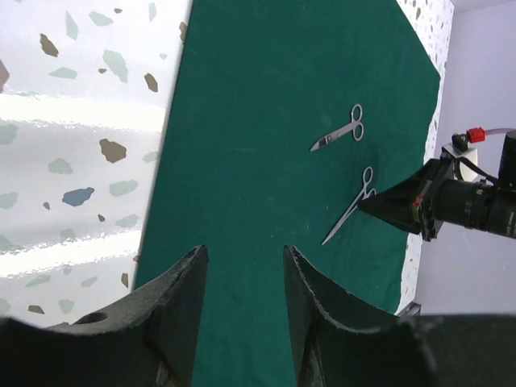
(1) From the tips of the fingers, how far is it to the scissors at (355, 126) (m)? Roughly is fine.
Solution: 0.36 m
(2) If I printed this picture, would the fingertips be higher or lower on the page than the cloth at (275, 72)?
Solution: lower
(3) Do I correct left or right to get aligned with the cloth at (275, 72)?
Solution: right
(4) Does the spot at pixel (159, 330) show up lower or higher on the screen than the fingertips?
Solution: lower
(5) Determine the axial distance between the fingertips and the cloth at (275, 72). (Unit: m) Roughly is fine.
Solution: 0.23 m
